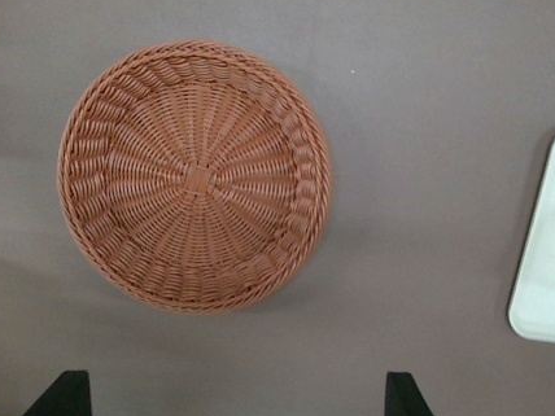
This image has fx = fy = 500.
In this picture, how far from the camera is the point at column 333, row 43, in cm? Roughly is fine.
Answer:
Its depth is about 56 centimetres.
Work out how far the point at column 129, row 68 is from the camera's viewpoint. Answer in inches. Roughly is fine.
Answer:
21 inches or so.
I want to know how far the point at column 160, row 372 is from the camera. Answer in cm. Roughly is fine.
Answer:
Maybe 64 centimetres.
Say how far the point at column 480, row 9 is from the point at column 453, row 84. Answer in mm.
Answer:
~84 millimetres
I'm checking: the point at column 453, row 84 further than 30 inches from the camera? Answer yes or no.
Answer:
No
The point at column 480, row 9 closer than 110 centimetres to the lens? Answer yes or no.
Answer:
Yes
